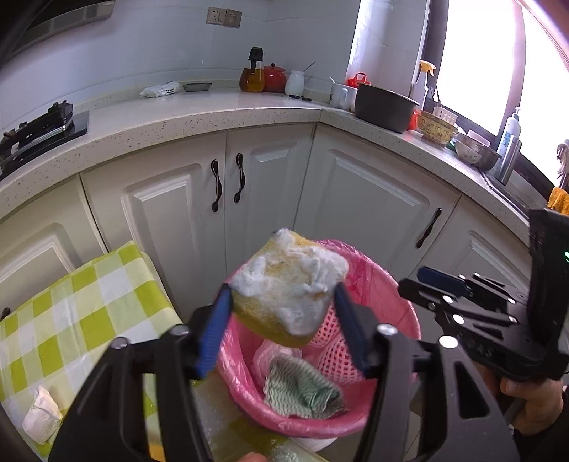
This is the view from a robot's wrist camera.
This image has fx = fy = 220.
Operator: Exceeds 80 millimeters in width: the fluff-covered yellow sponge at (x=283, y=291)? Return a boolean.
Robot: False
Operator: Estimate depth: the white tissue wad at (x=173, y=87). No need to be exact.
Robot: 570 millimeters.
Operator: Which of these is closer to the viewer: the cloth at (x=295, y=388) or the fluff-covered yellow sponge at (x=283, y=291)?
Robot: The fluff-covered yellow sponge.
